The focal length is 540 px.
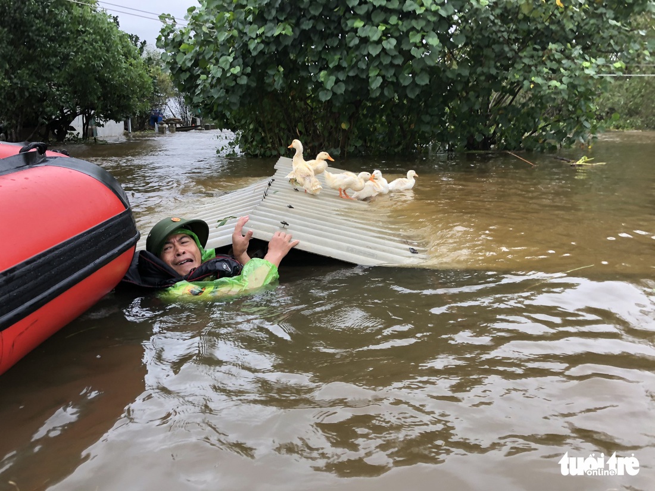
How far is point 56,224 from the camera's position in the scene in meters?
2.99

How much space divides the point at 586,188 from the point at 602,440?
6.51m

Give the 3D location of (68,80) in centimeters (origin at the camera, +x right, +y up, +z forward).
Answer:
(-981, 627, 2041)

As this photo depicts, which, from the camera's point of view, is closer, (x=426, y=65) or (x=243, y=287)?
(x=243, y=287)

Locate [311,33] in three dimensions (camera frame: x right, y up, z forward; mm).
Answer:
(-309, 4161, 10555)

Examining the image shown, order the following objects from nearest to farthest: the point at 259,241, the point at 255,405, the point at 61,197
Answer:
the point at 255,405 < the point at 61,197 < the point at 259,241

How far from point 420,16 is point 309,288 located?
294 inches

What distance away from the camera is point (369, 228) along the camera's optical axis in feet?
18.3

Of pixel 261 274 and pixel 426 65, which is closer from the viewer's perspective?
pixel 261 274

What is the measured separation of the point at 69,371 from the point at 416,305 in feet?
6.75

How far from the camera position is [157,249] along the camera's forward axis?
4090 mm

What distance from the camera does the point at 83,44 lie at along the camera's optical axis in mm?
19766

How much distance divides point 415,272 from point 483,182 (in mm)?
5027

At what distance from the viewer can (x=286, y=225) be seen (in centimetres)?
492

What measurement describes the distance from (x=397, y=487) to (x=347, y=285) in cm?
224

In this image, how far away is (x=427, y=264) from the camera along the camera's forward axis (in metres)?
4.39

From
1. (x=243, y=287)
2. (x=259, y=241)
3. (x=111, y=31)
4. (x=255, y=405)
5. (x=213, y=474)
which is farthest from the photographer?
(x=111, y=31)

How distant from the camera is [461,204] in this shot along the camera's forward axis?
685 centimetres

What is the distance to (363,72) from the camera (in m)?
10.4

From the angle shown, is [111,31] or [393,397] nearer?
[393,397]

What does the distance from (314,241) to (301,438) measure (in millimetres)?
2704

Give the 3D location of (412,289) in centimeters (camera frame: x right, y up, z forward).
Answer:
(60, -31, 381)

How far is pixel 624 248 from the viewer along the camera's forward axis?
4543 millimetres
